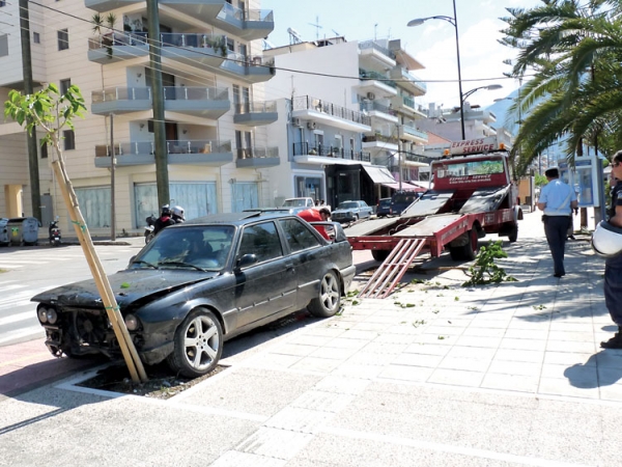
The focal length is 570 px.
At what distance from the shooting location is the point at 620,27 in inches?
441

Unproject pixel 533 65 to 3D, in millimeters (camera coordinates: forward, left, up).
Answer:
(16828, -6594, 4965)

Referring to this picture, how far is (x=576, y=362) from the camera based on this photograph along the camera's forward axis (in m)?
5.14

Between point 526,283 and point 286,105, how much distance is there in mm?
32282

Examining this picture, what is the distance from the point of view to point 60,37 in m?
32.9

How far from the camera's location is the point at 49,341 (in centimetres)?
544

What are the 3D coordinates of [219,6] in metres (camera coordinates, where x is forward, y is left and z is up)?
(31.97, 5.17, 12.76)

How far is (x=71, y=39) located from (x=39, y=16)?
10.1 feet

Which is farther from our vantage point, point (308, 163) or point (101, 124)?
point (308, 163)

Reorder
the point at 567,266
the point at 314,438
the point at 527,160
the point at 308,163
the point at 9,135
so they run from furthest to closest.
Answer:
the point at 308,163 > the point at 9,135 > the point at 527,160 > the point at 567,266 > the point at 314,438

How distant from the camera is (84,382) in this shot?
5277 millimetres

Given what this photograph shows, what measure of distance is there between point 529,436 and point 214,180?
31.6m

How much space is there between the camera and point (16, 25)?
3294cm

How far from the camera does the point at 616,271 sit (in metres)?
5.34

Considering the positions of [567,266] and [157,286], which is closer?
[157,286]

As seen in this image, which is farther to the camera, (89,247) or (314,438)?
(89,247)

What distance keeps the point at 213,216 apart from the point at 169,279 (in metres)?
1.78

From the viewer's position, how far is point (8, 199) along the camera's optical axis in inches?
1460

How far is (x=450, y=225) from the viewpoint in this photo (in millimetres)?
10992

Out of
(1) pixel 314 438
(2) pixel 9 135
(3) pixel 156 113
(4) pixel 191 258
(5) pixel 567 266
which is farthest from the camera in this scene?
(2) pixel 9 135

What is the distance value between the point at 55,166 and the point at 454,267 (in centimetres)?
890

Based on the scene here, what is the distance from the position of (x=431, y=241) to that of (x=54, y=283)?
851cm

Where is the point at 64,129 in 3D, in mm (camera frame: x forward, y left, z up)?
(33469, 14521, 6145)
